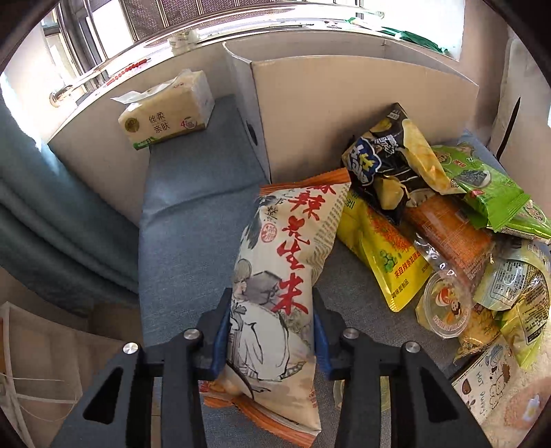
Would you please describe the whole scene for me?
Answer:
A dark gripper reaches in from the bottom of the picture around a long, cream-coloured packet with red writing and orange ends. To its right is a pile of colourful snack-style packets, with a large open box behind them. A small pack sits towards the upper left, and blue fabric hangs at the left edge.
What's the distance between the tissue pack at (165, 110) and the spot at pixel (182, 267)? Use centimetres.
Answer:
about 22.5 cm
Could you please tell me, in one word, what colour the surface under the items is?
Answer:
Grey
I want to know how far the point at (446, 303) is from the point at (382, 255). Use centimetres.
Answer:
about 5.9 cm
Tell me how far into the scene the black chip bag at (382, 165) sits, measured from the camera. Use centimetres.
Answer:
about 11.6 cm
What's the depth of the spot at pixel (156, 113) in this frame? Use centimetres.
Answer:
about 22.9 cm
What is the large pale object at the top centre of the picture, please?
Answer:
An open box
